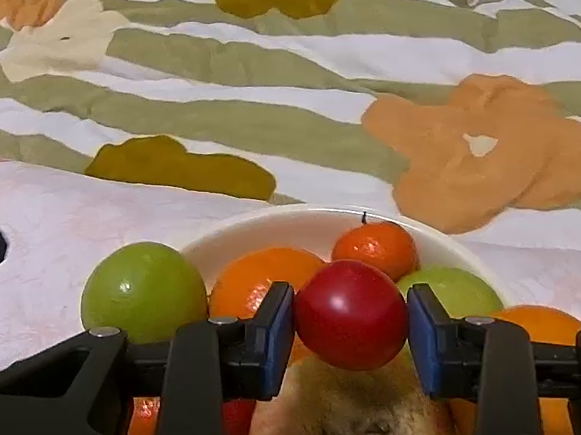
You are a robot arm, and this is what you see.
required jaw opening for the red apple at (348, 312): 3 cm.
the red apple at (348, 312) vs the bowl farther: The bowl.
